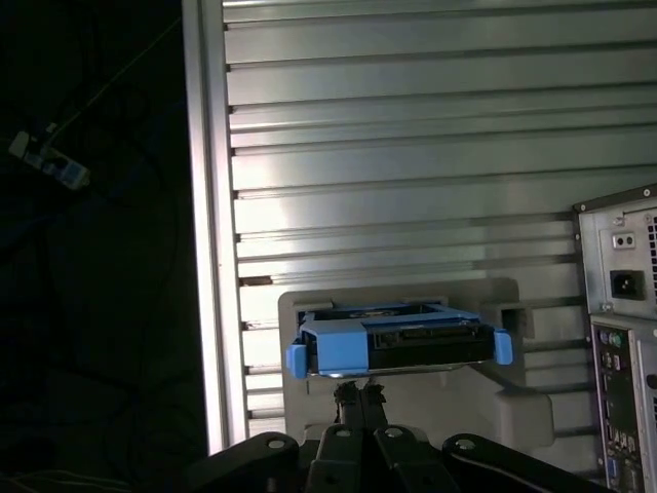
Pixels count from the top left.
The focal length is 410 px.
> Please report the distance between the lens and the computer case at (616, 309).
around 348 mm
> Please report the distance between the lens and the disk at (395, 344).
around 214 mm
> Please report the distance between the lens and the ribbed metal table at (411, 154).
around 376 mm
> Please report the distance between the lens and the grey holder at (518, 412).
around 224 mm
